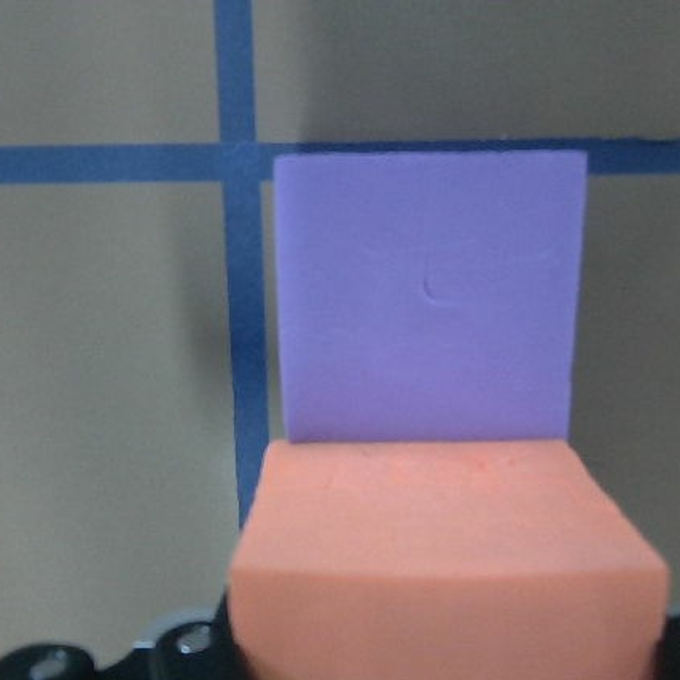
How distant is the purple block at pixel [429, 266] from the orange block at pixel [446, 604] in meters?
0.071 meters
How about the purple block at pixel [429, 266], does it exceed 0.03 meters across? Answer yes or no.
Yes
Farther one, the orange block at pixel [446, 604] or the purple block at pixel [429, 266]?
The purple block
